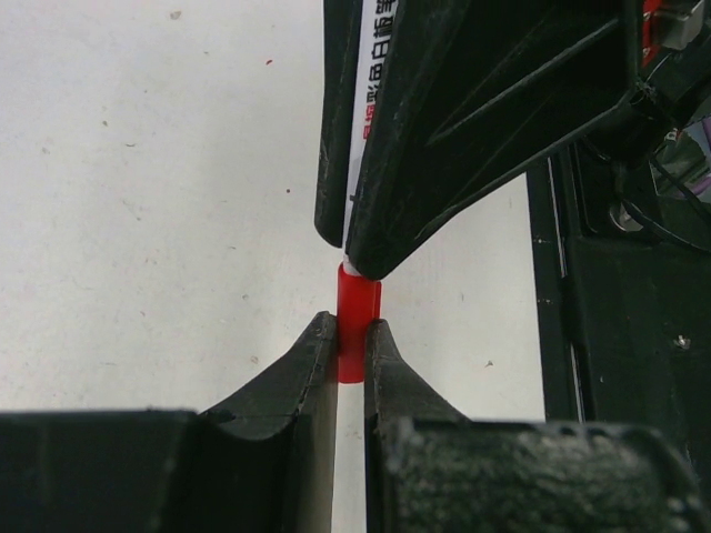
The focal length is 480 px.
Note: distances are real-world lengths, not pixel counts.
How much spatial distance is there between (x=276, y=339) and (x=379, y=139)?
0.230 meters

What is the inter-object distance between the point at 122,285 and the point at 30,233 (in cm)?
7.4

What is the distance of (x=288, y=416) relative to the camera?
74mm

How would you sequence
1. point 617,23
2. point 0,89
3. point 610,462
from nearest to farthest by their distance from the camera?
1. point 610,462
2. point 617,23
3. point 0,89

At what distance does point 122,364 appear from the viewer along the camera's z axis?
0.295 metres

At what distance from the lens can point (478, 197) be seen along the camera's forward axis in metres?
0.123

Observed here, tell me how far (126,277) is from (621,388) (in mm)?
345

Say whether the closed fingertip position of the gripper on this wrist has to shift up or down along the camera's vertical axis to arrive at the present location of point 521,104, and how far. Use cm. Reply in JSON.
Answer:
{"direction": "up", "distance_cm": 5.8}

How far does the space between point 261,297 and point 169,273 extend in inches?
2.50

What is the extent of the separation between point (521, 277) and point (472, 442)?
0.346 meters

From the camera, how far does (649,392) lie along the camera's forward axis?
32.7 centimetres

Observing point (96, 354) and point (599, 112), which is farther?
point (96, 354)

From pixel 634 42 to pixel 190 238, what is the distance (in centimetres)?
29.5

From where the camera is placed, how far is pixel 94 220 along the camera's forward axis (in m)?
0.335

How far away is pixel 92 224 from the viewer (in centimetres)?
33.4

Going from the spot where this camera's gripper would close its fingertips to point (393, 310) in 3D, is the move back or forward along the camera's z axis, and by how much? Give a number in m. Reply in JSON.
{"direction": "forward", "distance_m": 0.184}

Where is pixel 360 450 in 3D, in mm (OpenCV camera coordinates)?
(0, 16, 41)

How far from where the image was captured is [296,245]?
34.6 centimetres

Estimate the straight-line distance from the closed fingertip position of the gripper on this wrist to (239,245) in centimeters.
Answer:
20.9

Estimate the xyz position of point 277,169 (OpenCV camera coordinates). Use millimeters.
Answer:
(-60, -75, 372)

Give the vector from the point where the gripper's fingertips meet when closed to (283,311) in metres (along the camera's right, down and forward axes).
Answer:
(-0.047, 0.011, 0.174)

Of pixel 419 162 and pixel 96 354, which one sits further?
pixel 96 354

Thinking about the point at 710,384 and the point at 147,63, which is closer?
the point at 710,384

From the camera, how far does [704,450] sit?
0.312 meters

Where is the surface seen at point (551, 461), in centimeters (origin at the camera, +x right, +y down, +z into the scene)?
(1.3, 1.3, 3.1)

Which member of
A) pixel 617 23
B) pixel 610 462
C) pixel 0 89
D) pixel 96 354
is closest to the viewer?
pixel 610 462

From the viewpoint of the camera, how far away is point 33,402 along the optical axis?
0.280 metres
